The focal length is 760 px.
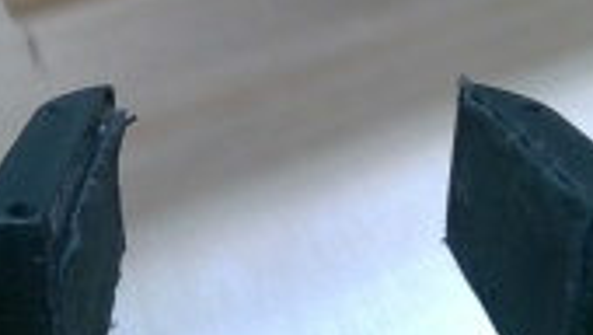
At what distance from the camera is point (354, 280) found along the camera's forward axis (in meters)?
0.17

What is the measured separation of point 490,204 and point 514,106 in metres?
0.01

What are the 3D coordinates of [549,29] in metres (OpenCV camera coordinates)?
(0.070, -0.039, 0.217)

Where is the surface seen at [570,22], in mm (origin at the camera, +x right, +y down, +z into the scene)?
(76, -41, 219)

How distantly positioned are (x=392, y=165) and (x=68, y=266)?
0.12 meters

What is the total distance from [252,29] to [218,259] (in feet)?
0.23

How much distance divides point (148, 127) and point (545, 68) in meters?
0.11

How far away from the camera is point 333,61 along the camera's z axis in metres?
0.20

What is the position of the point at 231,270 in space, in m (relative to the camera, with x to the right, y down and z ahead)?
(-0.015, 0.022, 0.169)

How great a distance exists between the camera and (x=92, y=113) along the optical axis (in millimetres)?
92

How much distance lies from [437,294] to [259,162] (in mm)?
51

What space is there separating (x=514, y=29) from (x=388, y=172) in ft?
0.20

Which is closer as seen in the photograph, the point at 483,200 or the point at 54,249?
the point at 54,249

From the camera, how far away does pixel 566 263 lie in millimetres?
79

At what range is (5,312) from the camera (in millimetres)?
72

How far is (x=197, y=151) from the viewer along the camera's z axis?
186 millimetres

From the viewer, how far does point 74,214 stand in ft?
0.26

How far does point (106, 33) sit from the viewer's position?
0.673ft

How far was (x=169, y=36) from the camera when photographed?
206 millimetres
